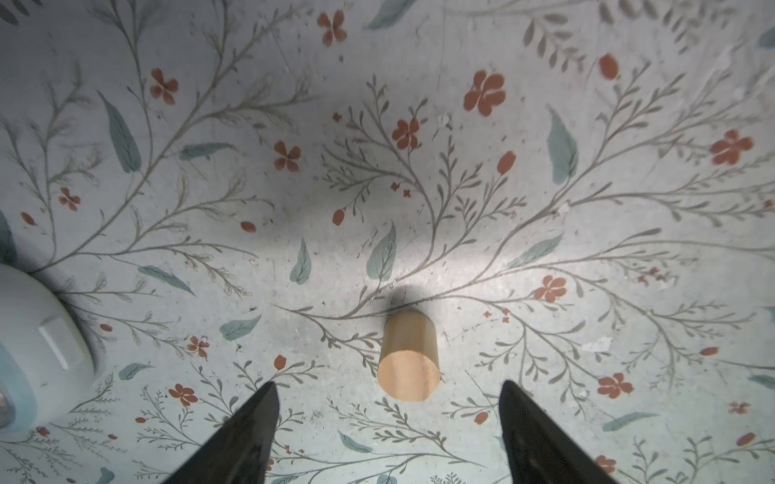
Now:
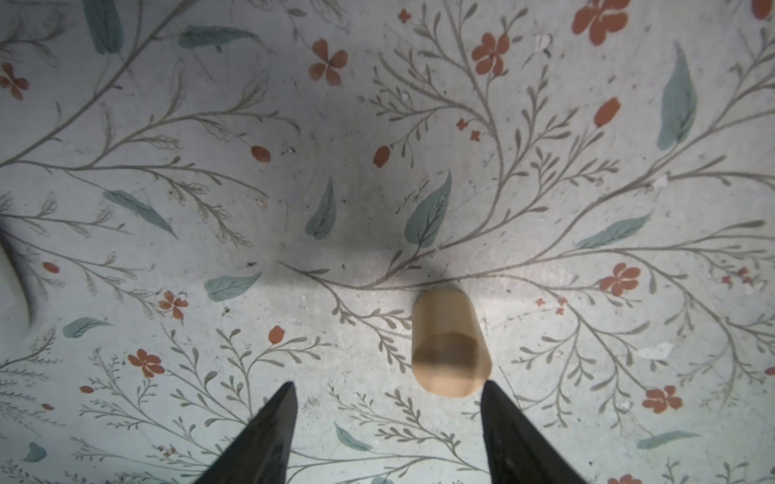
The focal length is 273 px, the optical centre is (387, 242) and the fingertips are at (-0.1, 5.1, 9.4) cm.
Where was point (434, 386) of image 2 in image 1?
[398, 394]
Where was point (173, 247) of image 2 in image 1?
[193, 302]
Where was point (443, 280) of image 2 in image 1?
[404, 305]
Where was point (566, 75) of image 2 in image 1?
[468, 140]
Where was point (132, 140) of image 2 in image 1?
[154, 228]
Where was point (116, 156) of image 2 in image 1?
[144, 241]
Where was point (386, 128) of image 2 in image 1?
[338, 196]
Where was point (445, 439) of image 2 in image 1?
[432, 436]
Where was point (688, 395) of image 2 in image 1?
[636, 380]
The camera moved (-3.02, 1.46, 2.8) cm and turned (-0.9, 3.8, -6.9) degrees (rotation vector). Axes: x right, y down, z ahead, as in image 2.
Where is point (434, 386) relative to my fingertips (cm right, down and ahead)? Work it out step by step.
Same point in image 1: (398, 394)
Lens distortion: small
Without the rotation = (398, 394) rotated by (0.9, -3.8, 6.9) degrees = (362, 388)
Parallax in x = 362 - 434 = -72 px
Pixels from centre = 362 - 387 = -25 px
Depth = (focal length * move right - pixels from centre * move ahead) / parallax = (273 * (-3.02) - (-25) * 2.8) / (-72) = (-824.46 - (-70)) / (-72) = -754.46 / (-72) = 10.5 cm
Right of the camera ~ 1.8 cm
Down from the camera ~ 5.2 cm
From the fingertips = (right, down, depth) - fingertips = (1.8, 5.2, 10.5) - (-0.1, 5.1, 9.4) = (1.9, 0.1, 1.1) cm
If I closed now, would that point be between the fingertips? maybe
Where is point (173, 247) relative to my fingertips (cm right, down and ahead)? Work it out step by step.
Same point in image 1: (193, 302)
Lens distortion: small, but non-square pixels can throw off triangulation
Depth ~ 12.9 cm
Right of the camera = (x - centre x) * depth / focal length = (173 - 387) * 12.9 / 273 = -10.1 cm
Down from the camera = (y - centre y) * depth / focal length = (247 - 242) * 12.9 / 273 = 0.2 cm
From the fingertips = (right, down, depth) - fingertips = (-10.1, 0.2, 12.9) - (-0.1, 5.1, 9.4) = (-10.0, -4.9, 3.5) cm
If I closed now, would that point be between the fingertips? no
